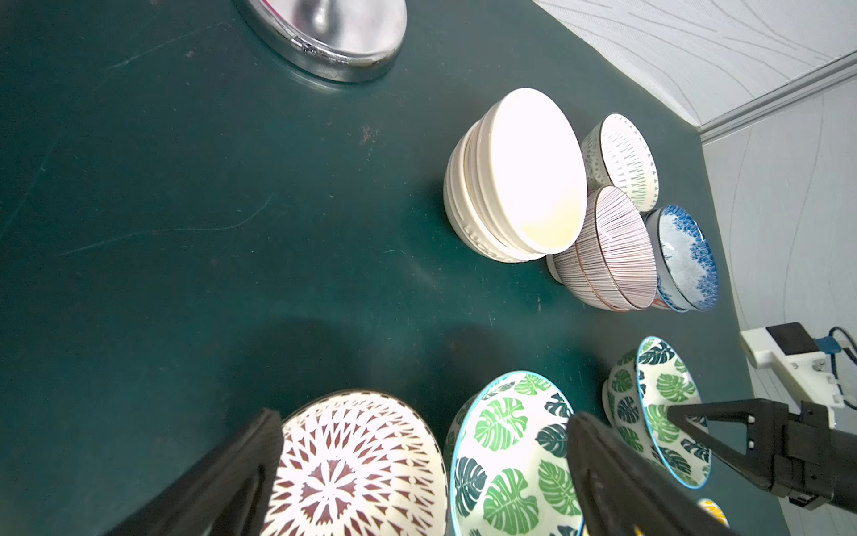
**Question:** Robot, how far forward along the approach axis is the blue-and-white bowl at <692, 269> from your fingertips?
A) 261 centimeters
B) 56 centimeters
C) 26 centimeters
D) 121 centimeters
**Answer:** C) 26 centimeters

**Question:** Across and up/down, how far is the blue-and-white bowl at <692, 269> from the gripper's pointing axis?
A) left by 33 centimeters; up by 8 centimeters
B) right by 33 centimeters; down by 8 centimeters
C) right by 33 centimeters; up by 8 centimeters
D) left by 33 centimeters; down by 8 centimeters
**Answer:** B) right by 33 centimeters; down by 8 centimeters

